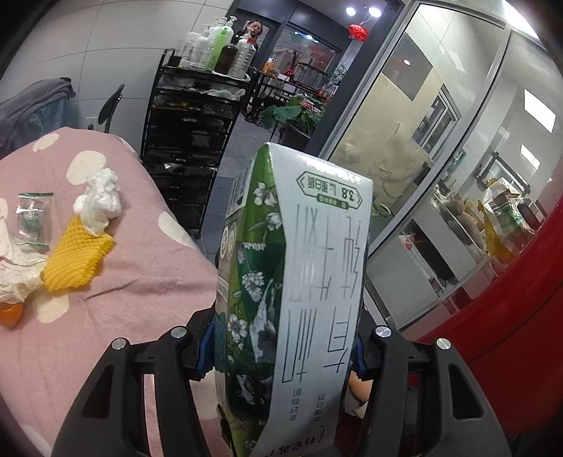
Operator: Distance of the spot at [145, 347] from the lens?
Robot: Around 6.6cm.
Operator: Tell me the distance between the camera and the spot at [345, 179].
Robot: Around 6.7cm.
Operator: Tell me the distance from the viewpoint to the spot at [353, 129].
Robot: Around 143.9cm.
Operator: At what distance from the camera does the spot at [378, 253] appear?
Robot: Around 123.3cm.
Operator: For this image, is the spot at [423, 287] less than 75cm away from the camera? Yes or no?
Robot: No.
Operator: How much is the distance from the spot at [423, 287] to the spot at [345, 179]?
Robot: Around 122.4cm.
